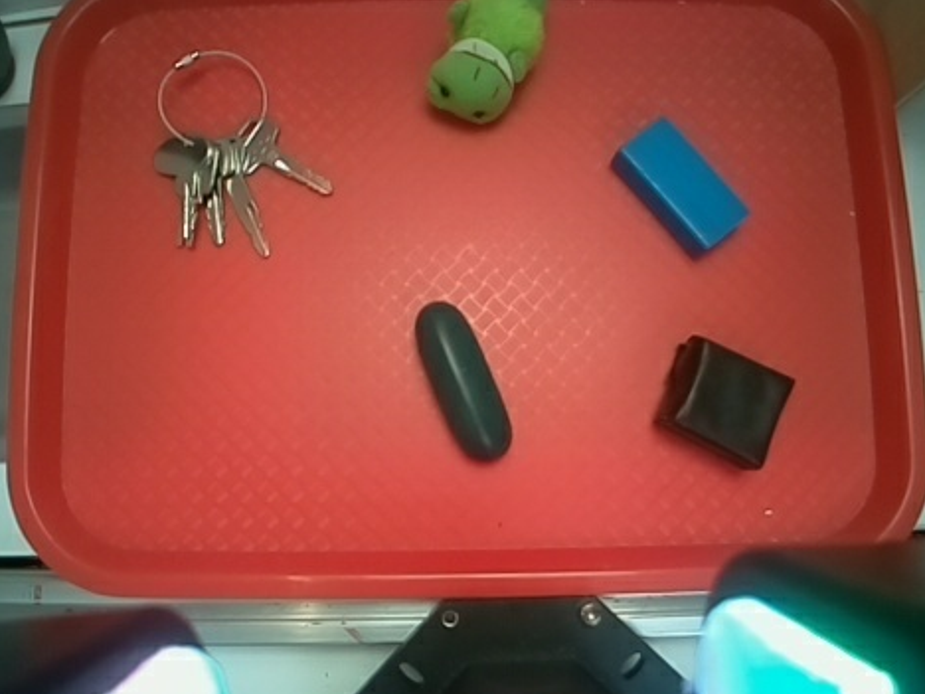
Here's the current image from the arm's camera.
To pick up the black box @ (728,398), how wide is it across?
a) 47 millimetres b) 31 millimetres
a

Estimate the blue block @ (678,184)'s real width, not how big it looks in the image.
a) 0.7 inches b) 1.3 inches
b

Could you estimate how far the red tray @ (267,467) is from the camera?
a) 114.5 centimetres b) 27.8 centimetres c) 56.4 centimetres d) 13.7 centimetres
b

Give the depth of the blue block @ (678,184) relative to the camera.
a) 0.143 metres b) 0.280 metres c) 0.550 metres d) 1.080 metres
b

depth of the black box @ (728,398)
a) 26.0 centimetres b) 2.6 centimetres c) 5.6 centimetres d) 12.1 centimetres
a

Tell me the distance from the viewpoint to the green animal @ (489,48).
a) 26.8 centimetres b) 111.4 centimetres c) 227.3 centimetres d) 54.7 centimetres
a

